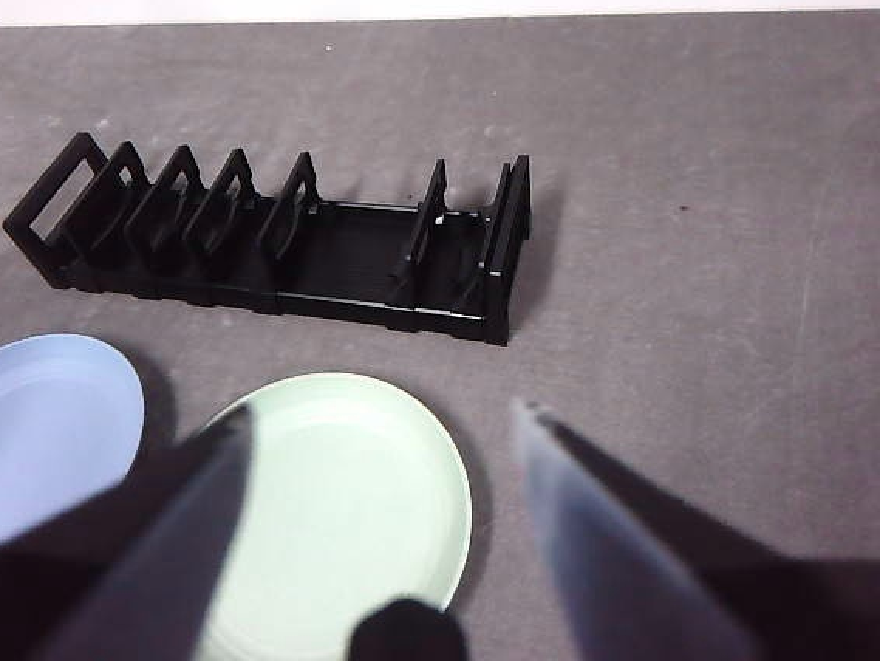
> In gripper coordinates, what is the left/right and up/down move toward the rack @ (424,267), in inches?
0.9 to the right; 4.3 down
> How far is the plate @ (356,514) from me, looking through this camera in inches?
17.3
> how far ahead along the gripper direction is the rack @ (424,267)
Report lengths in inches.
15.7
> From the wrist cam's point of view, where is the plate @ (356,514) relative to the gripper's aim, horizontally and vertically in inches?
1.0 to the left; 8.7 down
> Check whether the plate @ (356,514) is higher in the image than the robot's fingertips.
no
